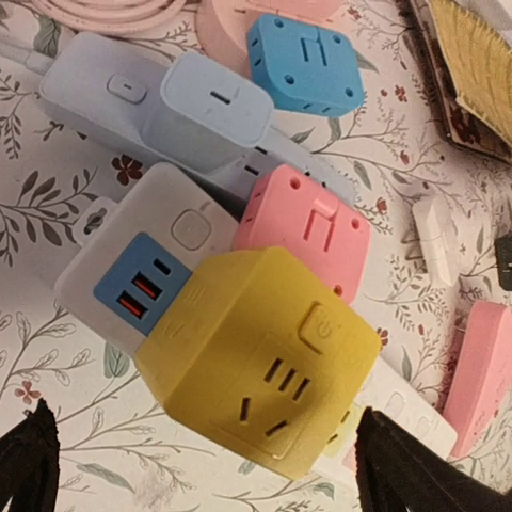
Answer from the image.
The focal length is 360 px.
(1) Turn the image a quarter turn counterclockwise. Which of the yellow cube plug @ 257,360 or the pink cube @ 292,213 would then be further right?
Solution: the yellow cube plug
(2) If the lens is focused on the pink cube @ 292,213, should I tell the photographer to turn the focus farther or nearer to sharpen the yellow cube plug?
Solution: nearer
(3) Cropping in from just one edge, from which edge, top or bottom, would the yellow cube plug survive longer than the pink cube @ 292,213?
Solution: top
